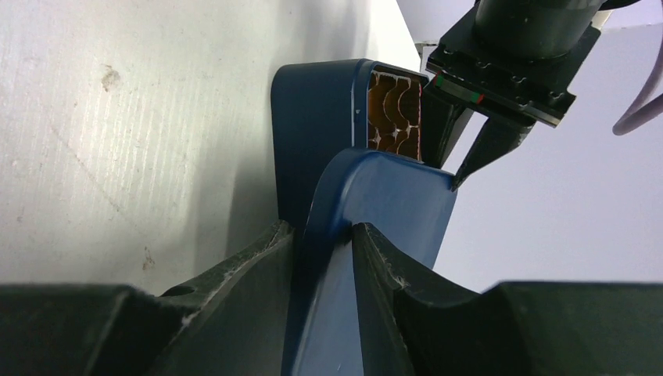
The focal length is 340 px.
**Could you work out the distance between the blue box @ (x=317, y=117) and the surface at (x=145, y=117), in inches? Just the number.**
3.4

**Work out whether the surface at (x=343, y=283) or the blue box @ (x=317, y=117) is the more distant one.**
blue box @ (x=317, y=117)

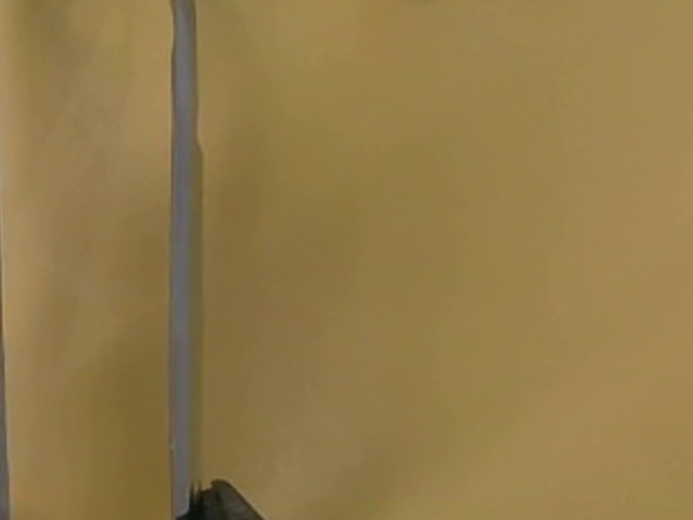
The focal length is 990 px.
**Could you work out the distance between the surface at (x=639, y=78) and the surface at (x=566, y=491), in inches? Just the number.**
3.3

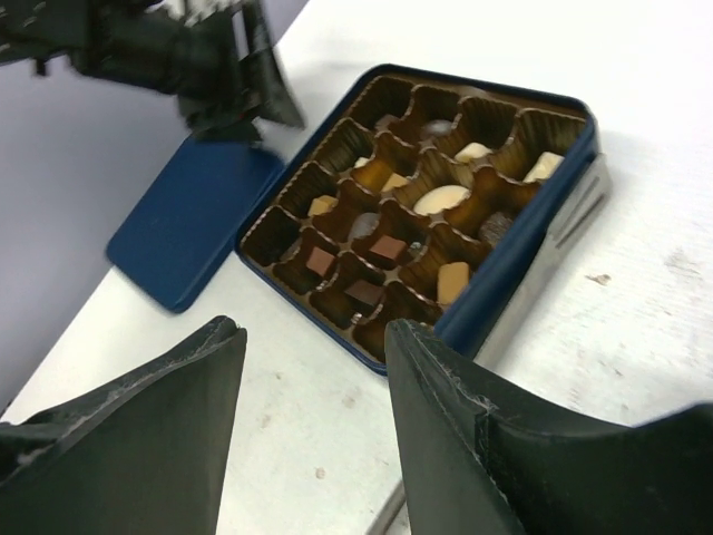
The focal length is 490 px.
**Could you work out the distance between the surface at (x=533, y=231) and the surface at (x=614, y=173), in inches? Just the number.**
3.4

